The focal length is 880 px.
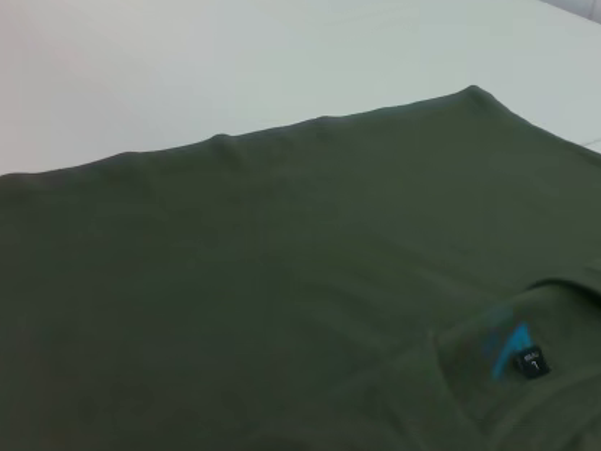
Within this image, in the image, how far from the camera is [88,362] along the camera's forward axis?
36.8cm

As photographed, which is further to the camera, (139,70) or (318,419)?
(139,70)

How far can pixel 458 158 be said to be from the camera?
23.48 inches

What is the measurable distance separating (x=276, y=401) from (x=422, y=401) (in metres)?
0.061

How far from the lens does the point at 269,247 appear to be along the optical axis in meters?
0.464

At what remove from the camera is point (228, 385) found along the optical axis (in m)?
0.367

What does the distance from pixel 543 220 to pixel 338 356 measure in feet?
0.668

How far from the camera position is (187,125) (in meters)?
0.583

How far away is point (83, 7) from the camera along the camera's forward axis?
75.1 cm

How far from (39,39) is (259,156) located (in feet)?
0.756

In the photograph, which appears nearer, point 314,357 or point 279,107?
point 314,357

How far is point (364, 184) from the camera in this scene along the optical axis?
1.788 ft

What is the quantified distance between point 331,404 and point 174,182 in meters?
0.201

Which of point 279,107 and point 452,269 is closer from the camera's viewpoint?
point 452,269

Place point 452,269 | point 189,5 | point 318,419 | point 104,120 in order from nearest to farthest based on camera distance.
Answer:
point 318,419
point 452,269
point 104,120
point 189,5

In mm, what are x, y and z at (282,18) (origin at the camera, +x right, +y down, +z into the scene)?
(-17, -192, 814)

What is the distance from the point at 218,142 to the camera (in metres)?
0.565

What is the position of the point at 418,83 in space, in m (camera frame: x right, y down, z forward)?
(0.097, -0.118, 0.722)

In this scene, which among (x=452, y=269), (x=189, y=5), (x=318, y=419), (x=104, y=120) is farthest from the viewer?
(x=189, y=5)

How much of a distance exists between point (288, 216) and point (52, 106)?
0.189 m

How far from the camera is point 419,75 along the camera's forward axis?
0.736m

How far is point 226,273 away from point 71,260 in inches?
2.94

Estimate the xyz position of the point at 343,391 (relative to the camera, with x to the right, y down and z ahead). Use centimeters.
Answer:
(1.8, 6.9, 36.7)
